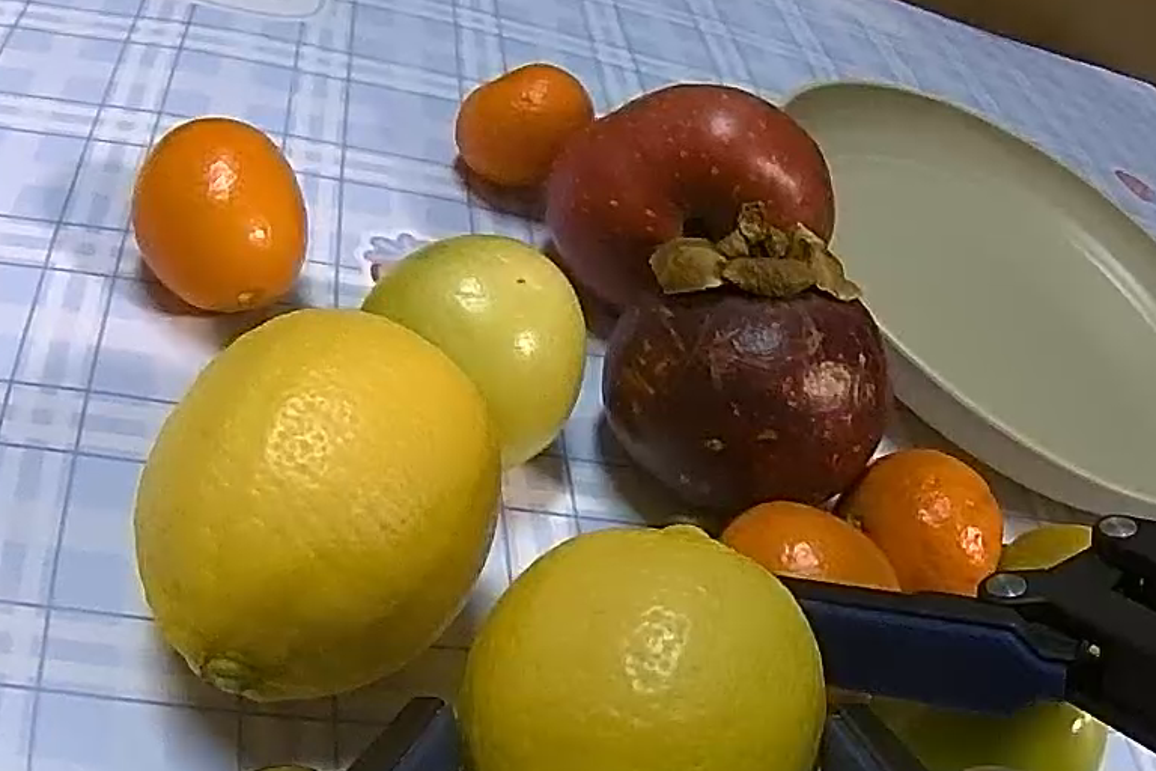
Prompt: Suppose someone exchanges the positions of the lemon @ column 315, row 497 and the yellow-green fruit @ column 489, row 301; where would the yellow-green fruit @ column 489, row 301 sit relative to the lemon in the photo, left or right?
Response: Left

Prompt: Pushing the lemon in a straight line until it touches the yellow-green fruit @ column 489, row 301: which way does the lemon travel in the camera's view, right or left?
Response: Right

